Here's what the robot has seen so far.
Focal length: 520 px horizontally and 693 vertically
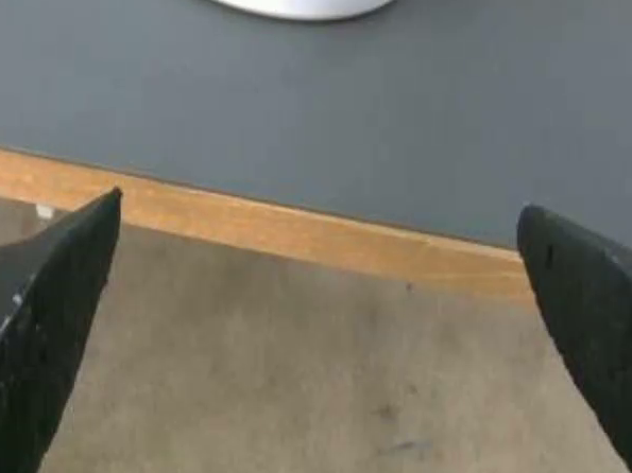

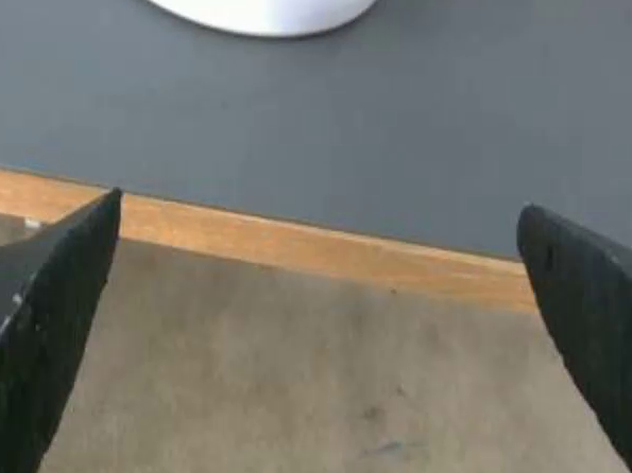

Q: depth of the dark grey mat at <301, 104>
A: about 25 cm
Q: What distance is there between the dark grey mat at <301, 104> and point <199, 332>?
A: about 80 cm
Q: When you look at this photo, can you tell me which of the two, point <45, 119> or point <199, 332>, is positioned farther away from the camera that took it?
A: point <199, 332>
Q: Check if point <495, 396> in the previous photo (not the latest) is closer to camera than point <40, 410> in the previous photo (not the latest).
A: no
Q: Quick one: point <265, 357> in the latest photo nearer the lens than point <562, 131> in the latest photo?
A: no
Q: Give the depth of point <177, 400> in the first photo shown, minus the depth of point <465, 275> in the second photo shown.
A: 67 cm
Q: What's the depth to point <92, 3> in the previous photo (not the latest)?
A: about 23 cm
